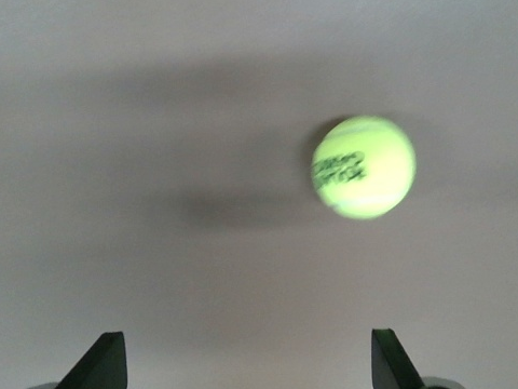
<question>In the gripper frame, where vertically is the loose ball at 364,168 compared with the gripper's line of pointing (m)? Format: JSON Positive means up.</question>
<answer>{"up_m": 0.059}</answer>
<question>Along the tool's pointing axis, how far past the tip is the loose ball at 364,168 (m)? Format: JSON</question>
<answer>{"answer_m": 0.104}</answer>
<question>Lateral offset, tool tip to the loose ball at 364,168 (m)? Format: JSON Use signs: + is right.</question>
<answer>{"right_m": 0.066}</answer>
